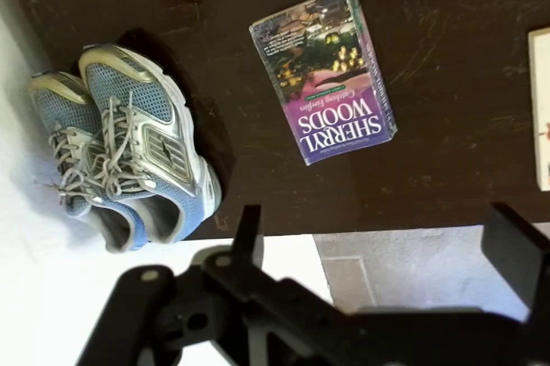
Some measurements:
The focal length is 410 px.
Before I pick it up, is the book @ 312,39 wider than 20 cm?
A. No B. Yes
A
Looking at this picture, how long is the book @ 312,39?
A. 54.2 cm B. 96.6 cm C. 17.1 cm D. 30.4 cm
C
Looking at this photo, what's the depth of the book @ 312,39?
A. 42.9 cm B. 61.3 cm
A
